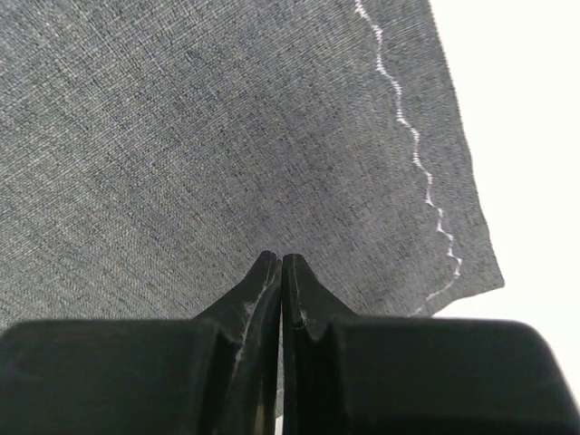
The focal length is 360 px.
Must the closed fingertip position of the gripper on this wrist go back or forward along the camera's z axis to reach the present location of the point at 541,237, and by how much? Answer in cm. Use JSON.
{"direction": "forward", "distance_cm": 4.5}

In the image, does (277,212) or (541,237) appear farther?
(541,237)

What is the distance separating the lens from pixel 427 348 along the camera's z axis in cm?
3.2

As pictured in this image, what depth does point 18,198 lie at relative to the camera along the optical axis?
130 millimetres

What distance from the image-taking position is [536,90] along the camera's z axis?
5.89 inches

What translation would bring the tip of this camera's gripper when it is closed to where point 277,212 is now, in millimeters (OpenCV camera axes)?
(-1, -22, 8)

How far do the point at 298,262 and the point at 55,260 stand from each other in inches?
3.99

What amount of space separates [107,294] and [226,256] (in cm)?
5.5

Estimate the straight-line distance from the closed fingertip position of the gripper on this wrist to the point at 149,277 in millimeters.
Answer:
60

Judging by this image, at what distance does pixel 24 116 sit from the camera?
11.7 centimetres

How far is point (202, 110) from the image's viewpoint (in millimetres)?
129

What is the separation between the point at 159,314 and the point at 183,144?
0.086 m

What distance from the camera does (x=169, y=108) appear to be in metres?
0.126

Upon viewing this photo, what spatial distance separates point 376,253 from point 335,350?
15.8 cm

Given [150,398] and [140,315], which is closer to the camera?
[150,398]

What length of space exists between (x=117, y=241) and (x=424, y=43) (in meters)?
0.145

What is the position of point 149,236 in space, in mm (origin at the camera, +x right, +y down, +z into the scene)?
(-57, 7, 149)

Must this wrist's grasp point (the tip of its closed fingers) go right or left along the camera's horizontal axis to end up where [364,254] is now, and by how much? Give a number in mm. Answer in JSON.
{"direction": "right", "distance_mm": 43}

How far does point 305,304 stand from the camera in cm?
8.8

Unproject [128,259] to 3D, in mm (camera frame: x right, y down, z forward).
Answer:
(-68, 17, 152)

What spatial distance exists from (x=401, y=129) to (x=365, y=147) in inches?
0.66

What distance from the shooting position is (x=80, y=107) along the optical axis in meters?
0.120

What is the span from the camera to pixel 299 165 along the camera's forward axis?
14.9 cm

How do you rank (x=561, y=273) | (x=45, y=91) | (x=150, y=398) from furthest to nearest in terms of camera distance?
(x=561, y=273)
(x=45, y=91)
(x=150, y=398)

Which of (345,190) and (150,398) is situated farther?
(345,190)

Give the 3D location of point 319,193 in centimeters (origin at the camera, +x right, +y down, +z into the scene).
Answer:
(1.5, -1.2, 15.8)

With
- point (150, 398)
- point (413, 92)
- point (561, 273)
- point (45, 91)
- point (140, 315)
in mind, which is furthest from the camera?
point (561, 273)
